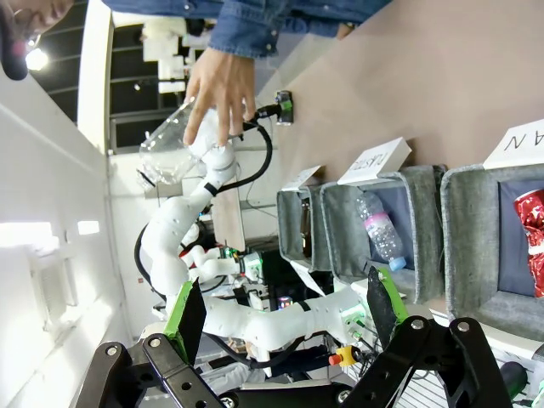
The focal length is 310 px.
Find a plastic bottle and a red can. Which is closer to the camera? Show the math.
Plastic bottle: at (382, 233), depth ≈ 56.6 cm
Red can: at (528, 204), depth ≈ 25.1 cm
Comparison: 25.1 < 56.6
Closer to the camera: red can
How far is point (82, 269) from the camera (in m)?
3.03
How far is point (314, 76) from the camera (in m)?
0.81
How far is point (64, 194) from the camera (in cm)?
292.0
